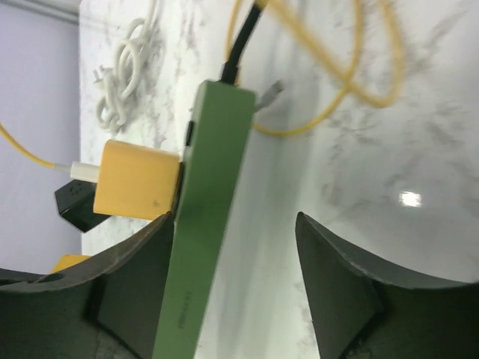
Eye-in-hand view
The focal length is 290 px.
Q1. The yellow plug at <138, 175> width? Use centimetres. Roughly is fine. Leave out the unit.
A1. 4

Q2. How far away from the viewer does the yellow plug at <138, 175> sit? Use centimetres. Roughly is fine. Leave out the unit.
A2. 16

